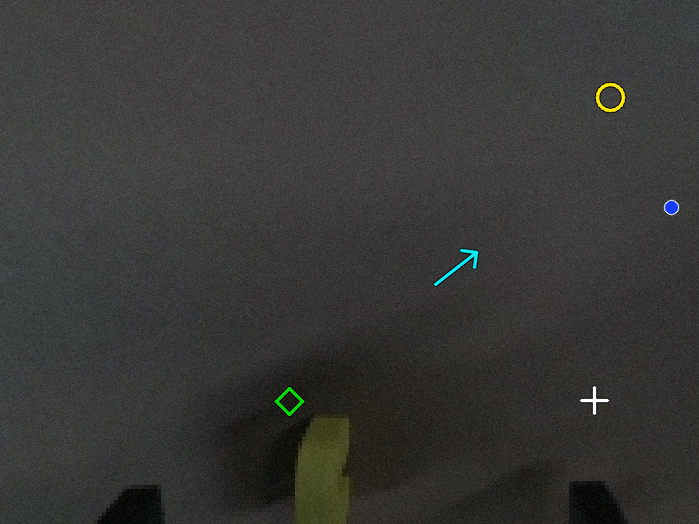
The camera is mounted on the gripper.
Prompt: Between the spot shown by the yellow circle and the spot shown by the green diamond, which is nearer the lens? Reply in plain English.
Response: The spot shown by the yellow circle, by the look of it.

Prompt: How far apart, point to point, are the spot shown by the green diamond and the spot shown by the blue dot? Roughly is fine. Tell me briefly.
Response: Straight line: 96 mm.

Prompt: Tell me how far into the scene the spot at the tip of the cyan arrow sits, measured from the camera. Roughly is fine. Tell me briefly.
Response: Somewhere near 151 mm.

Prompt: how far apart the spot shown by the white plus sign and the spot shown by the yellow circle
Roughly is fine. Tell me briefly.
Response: Around 68 mm, point to point.

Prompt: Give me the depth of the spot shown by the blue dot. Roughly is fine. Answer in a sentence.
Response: The spot shown by the blue dot sits about 144 mm away.

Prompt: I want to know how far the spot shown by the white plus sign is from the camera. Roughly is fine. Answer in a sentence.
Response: Its depth is about 154 mm.

